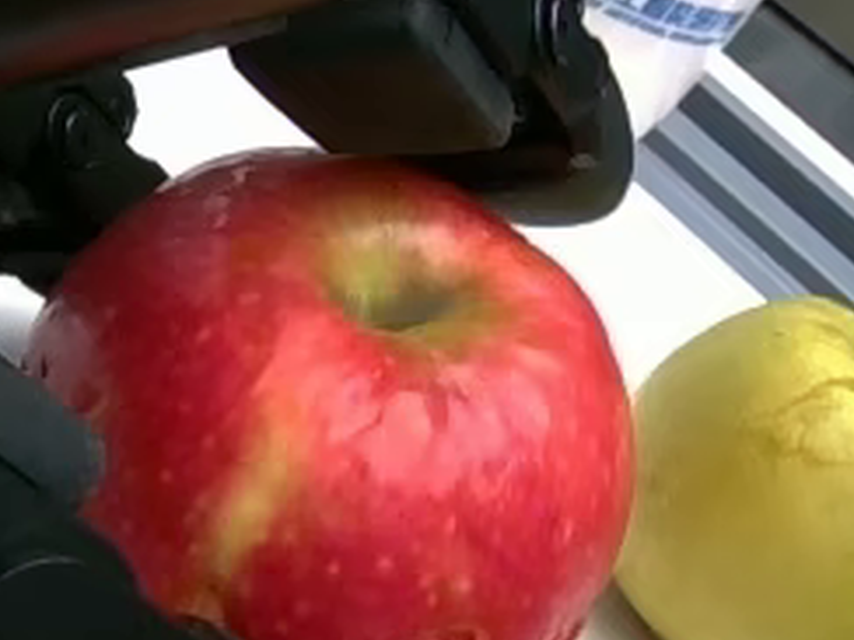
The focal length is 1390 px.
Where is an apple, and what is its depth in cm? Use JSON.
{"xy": [355, 400], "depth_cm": 12.1}
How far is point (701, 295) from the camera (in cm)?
32.4
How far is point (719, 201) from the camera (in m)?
0.377
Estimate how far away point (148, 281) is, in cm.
12.8
